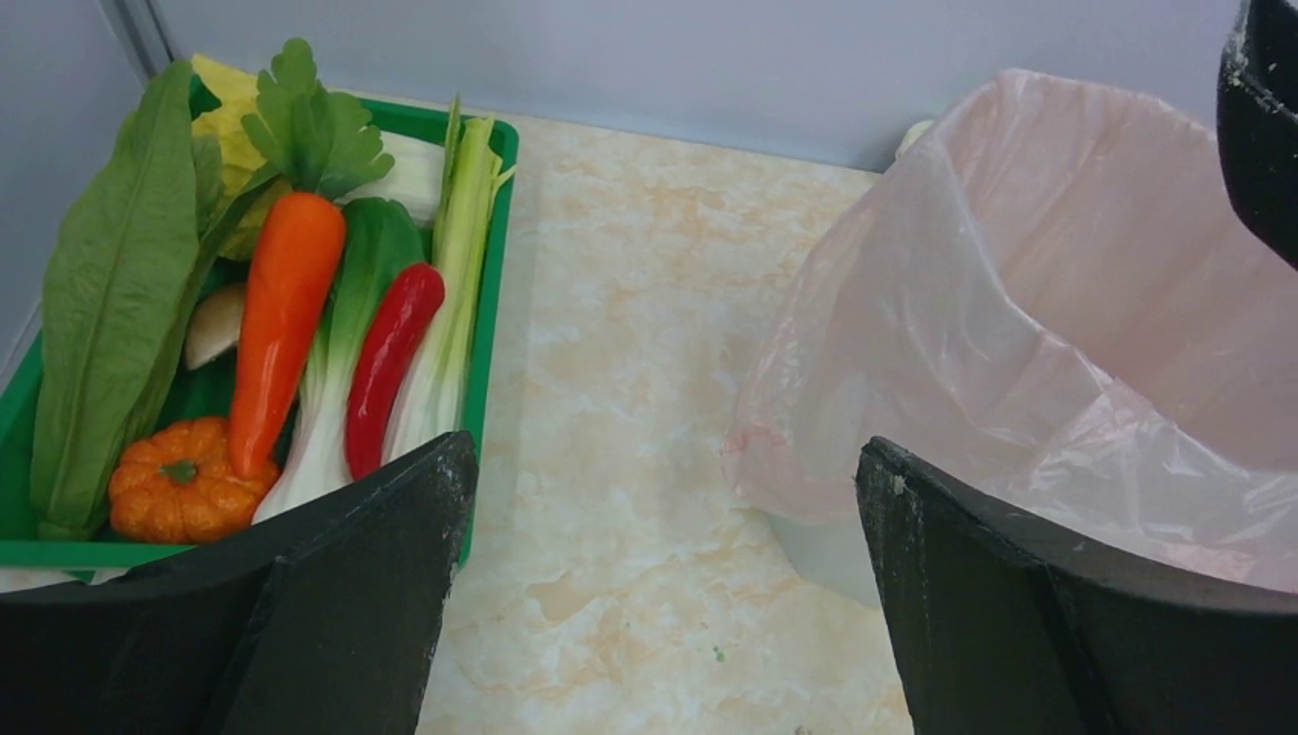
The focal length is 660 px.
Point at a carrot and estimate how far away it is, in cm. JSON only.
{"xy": [303, 230], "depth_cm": 38.8}
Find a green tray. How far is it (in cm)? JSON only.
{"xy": [201, 394], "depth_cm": 40.9}
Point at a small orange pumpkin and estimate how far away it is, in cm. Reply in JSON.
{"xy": [182, 501], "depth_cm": 33.8}
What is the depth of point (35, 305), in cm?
46.1
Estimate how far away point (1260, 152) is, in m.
0.177
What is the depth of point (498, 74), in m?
0.621
